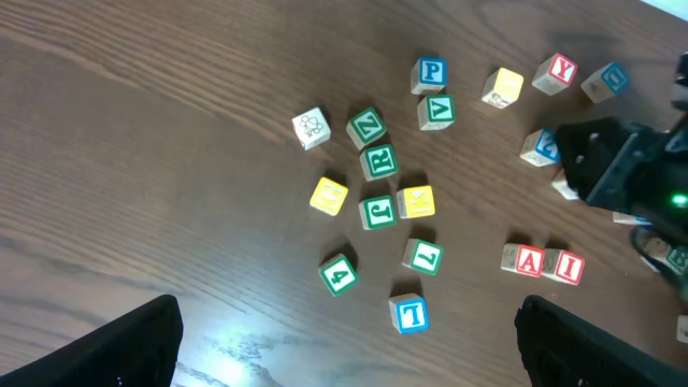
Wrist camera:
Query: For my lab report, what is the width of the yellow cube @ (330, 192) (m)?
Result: 0.029 m
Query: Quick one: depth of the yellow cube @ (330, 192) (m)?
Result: 0.350 m
